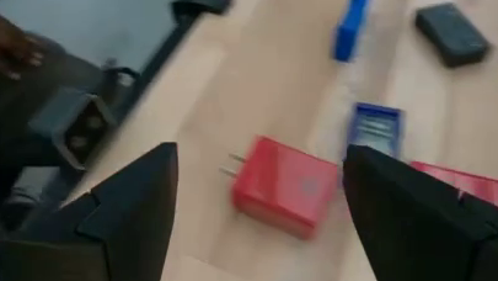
Query: In this image, is the red block at [285, 184] narrower than 10 centimetres? Yes or no?
Result: yes
